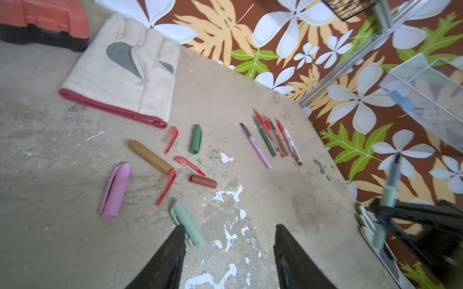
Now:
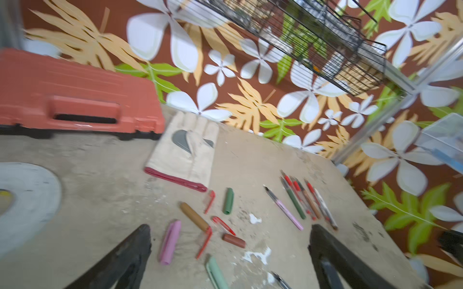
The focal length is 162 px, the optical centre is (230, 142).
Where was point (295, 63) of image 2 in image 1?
out of view
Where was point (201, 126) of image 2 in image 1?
[154, 43]
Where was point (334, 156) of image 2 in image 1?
[302, 98]
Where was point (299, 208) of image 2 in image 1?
[270, 146]
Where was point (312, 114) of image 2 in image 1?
[290, 47]
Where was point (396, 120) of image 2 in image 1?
[365, 61]
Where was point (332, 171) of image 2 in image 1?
[299, 113]
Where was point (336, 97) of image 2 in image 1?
[317, 27]
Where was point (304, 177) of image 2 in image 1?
[275, 117]
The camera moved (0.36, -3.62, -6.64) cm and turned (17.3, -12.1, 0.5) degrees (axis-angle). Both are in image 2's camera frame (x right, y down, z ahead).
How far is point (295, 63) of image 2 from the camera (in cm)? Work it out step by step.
In image 1: out of view, so can't triangulate
Depth ≈ 52.4 cm
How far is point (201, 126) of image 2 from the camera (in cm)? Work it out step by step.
In image 1: (154, 43)
Lens distortion: small, but non-square pixels can throw off triangulation
Depth ≈ 48.4 cm
